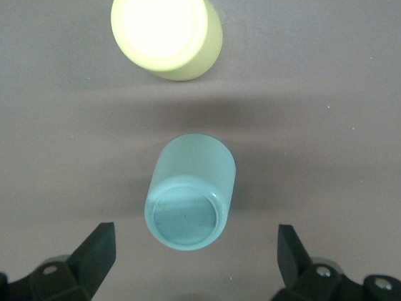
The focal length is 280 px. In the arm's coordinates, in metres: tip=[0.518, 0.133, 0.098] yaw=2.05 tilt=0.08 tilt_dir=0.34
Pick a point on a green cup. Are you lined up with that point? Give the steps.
Green cup: pixel (191, 192)
Going straight down, the gripper lands at: (201, 214)
Offset right in the image ≈ -0.006 m
Offset up in the image ≈ 0.016 m
Image right, in the arm's axes = (cos(yaw), sin(yaw)) = (cos(2.05), sin(2.05)) = (-0.461, 0.887)
Image up, in the arm's axes = (-sin(yaw), cos(yaw)) = (-0.887, -0.461)
Move = offset right · image right + offset up · image up = -0.006 · (-0.461, 0.887) + 0.016 · (-0.887, -0.461) = (-0.011, -0.013) m
Target = tip + move = (0.518, 0.133) + (-0.011, -0.013) = (0.507, 0.120) m
Distance to move = √((-0.011)² + (-0.013)²) = 0.017 m
Lined up (within 0.02 m)? 0.017 < 0.02, so yes
